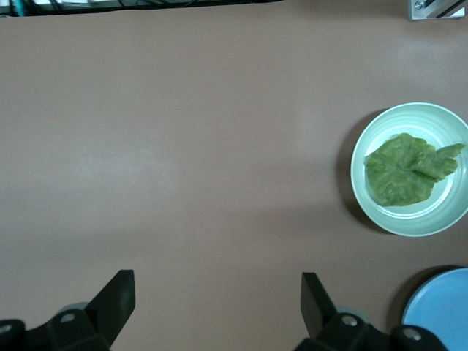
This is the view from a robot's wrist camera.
sideways + vertical offset from gripper axis to the green plate at (431, 122)

In its own frame, the gripper should go toward the green plate at (431, 122) by 12.0 inches right and 4.9 inches up.

What distance along the pointing axis separates the jaws from the green plate at (431, 122)?

The forward distance from the fingertips along the gripper's pointing direction to the green plate at (431, 122) is 10.8 inches.

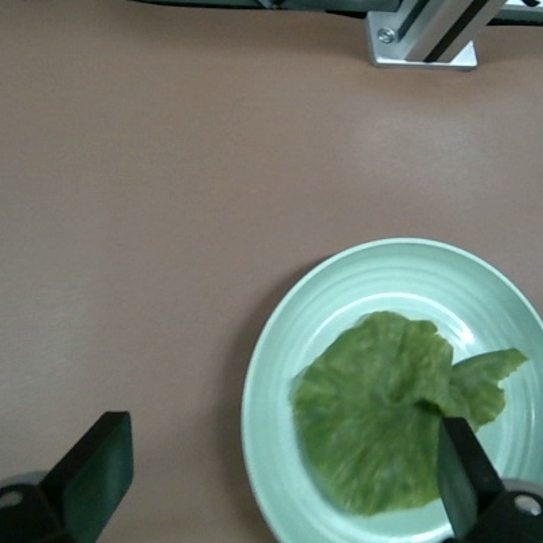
sideways + vertical offset from gripper axis to the green plate at (420, 278)

In its own frame, the gripper should go toward the green plate at (420, 278) by 2.9 inches right and 1.0 inches up.

What distance along the pointing axis separates the jaws from the green plate at (420, 278)?

The forward distance from the fingertips along the gripper's pointing direction to the green plate at (420, 278) is 6.4 inches.

